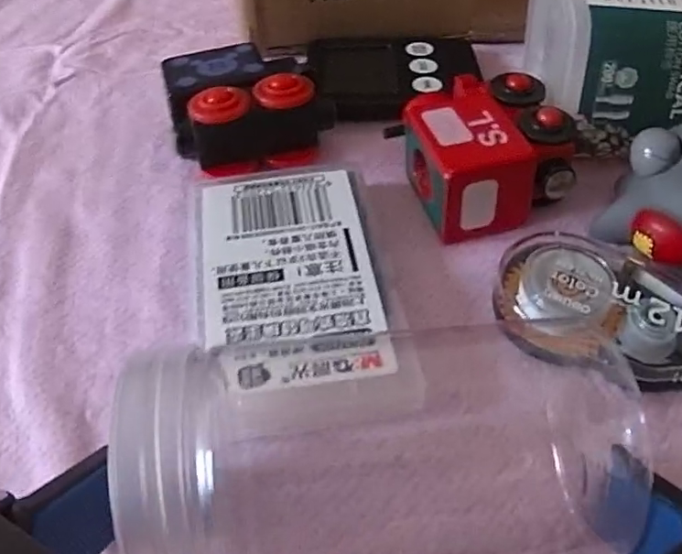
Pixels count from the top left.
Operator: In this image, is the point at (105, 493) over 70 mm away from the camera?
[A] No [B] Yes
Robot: B
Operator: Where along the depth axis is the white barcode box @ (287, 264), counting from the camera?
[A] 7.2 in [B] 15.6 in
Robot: A
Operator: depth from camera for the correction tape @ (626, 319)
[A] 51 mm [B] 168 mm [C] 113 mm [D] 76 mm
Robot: B
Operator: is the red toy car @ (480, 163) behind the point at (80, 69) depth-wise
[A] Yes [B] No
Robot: B
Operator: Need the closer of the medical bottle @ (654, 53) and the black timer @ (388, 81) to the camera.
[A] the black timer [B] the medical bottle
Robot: B
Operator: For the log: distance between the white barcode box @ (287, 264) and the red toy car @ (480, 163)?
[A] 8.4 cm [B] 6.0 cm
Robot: B
